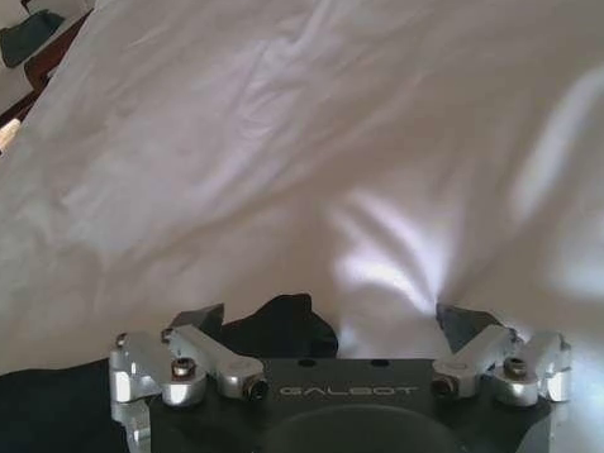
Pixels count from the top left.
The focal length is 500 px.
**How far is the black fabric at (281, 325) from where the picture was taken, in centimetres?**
23.1 centimetres

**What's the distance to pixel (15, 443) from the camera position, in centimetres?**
28.5 centimetres

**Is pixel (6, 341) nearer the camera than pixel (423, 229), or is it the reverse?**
pixel (423, 229)

